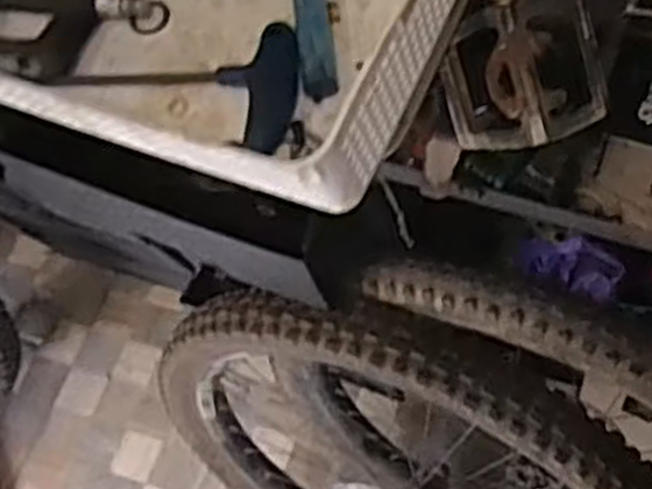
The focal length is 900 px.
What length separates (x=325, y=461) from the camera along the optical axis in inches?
55.74

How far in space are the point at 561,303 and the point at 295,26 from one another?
0.343 metres

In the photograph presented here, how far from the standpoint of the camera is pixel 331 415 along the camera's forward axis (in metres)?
1.179

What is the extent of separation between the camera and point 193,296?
49.33 inches

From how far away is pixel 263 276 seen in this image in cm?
85.7

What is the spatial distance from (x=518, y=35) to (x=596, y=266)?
1.910 feet

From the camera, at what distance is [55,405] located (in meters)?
1.561

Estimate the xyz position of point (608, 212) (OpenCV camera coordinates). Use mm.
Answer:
(185, -20, 569)

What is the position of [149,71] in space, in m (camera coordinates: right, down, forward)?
(-0.103, -0.107, 0.586)

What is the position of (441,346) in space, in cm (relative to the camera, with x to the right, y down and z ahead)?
(10.4, 9.0, 80.4)

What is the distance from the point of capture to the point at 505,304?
29.99 inches

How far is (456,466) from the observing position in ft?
4.050

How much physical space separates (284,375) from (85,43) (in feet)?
2.071

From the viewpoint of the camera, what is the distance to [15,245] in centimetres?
163.9

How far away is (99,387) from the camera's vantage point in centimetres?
155.4

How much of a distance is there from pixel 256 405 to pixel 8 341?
1.141 ft

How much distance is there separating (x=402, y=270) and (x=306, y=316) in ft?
0.325

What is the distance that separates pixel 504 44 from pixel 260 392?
978 mm
